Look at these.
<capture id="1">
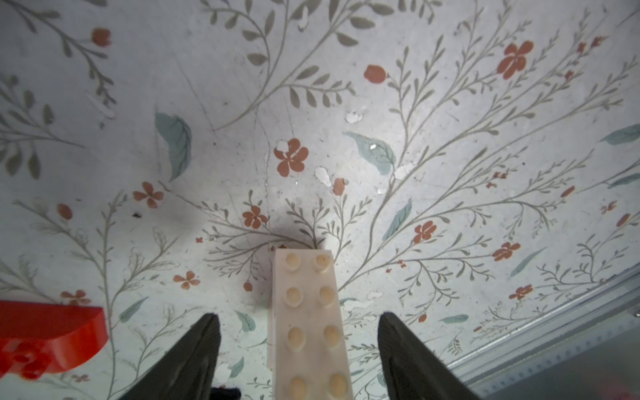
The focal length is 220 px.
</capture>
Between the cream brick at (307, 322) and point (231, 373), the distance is 5.0 in.
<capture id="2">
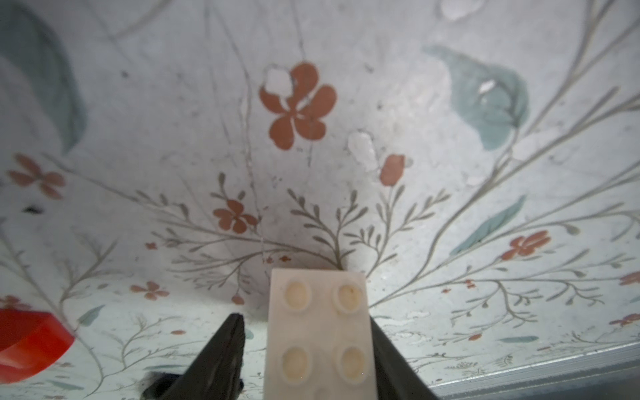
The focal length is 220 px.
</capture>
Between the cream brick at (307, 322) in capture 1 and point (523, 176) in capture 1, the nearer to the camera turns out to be the cream brick at (307, 322) in capture 1.
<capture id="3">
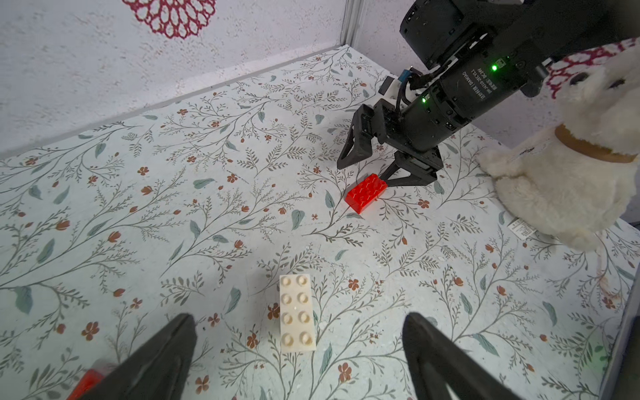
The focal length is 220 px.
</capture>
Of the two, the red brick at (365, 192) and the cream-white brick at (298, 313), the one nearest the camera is the cream-white brick.
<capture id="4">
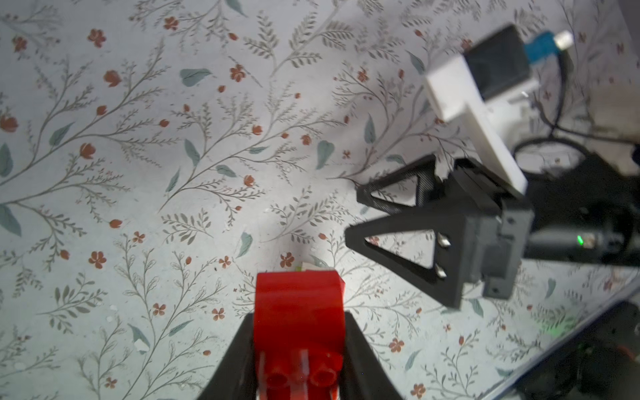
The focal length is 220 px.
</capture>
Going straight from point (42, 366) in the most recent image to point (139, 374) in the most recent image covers 3.7 in.
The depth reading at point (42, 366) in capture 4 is 8.8 in.
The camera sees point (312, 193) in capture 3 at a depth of 13.9 in.
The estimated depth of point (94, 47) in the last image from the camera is 8.5 in.
